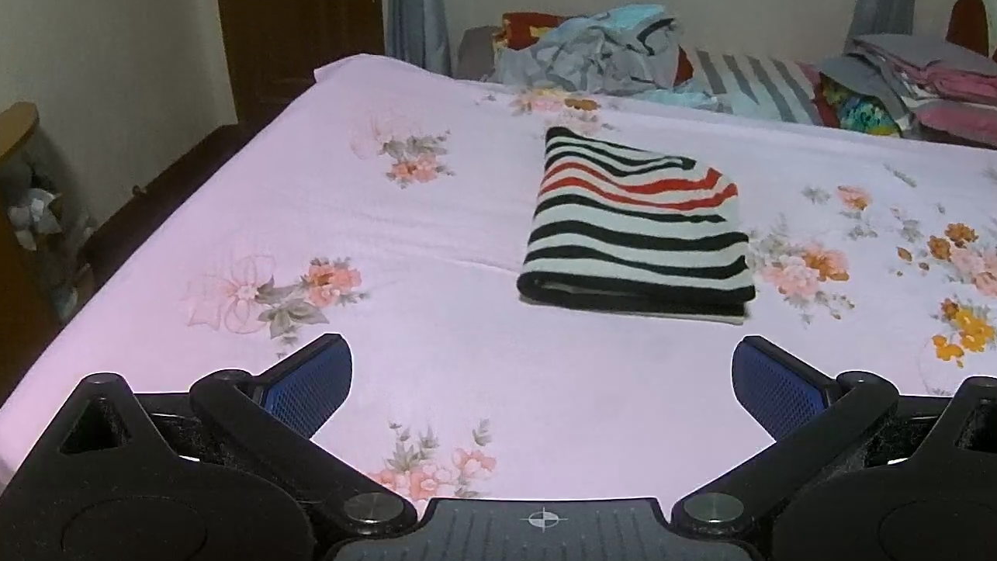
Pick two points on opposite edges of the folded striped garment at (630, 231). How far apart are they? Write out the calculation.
Actual size: about 23.0 cm
Edge pixels: (533, 212), (750, 255)
Apparent size = sqrt((750 - 533)^2 + (255 - 212)^2) = 221 px
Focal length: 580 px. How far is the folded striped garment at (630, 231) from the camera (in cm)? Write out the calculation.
Distance = focal length * actual size / apparent size = 580 * 23.0 / 221 = 60.4 cm
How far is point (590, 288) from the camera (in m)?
0.536
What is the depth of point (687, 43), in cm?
216.8
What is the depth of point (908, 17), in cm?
197.2
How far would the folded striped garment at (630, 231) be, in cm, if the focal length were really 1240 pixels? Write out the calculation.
Distance = focal length * actual size / apparent size = 1240 * 23.0 / 221 = 129.0 cm
